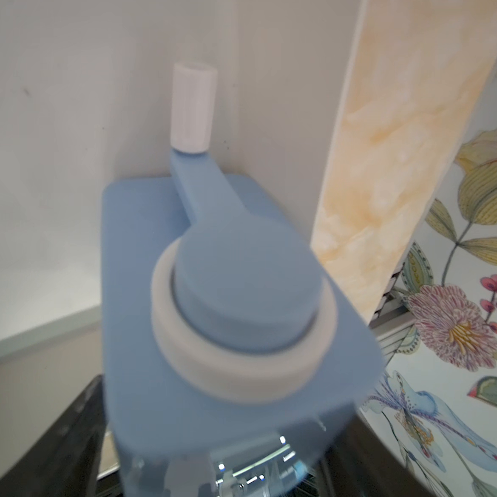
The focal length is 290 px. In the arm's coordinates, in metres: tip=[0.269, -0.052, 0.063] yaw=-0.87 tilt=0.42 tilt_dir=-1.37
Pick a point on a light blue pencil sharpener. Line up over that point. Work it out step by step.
Light blue pencil sharpener: at (229, 298)
Going straight down, the gripper lands at: (169, 281)
Offset right in the image ≈ -0.003 m
Offset up in the image ≈ 0.064 m (as if seen from straight overhead; perspective puts the point's pixel below the landing spot)
Image right, in the arm's axes = (cos(yaw), sin(yaw)) = (cos(-0.87), sin(-0.87)) = (0.645, -0.764)
Image up, in the arm's axes = (-sin(yaw), cos(yaw)) = (0.764, 0.645)
Move = offset right · image right + offset up · image up = -0.003 · (0.645, -0.764) + 0.064 · (0.764, 0.645) = (0.047, 0.044) m
Target = tip + move = (0.269, -0.052) + (0.047, 0.044) = (0.316, -0.008) m
Length of the move = √(0.047² + 0.044²) = 0.064 m
Lined up to begin with (within 0.02 m)? 0.064 ≥ 0.02, so no
